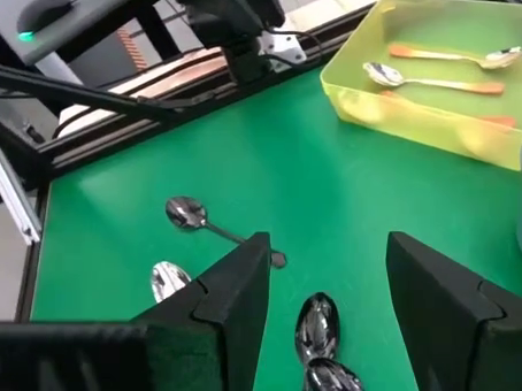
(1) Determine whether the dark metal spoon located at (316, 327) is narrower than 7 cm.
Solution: Yes
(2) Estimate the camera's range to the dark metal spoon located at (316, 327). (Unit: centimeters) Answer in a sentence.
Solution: The depth is 32.4 cm.
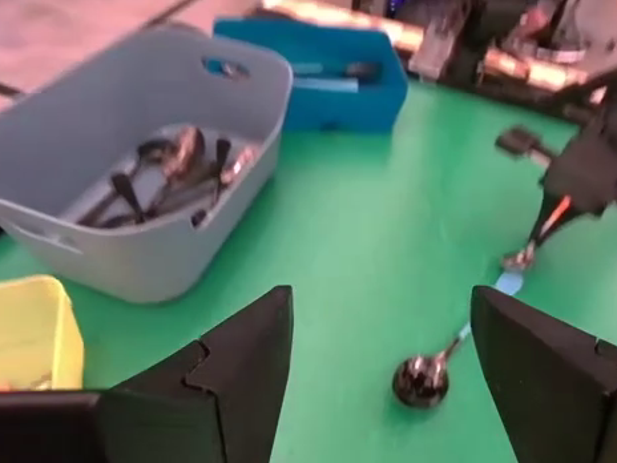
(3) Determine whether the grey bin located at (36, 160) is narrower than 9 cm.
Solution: No
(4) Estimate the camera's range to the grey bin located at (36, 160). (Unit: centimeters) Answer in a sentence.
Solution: The depth is 36.9 cm.
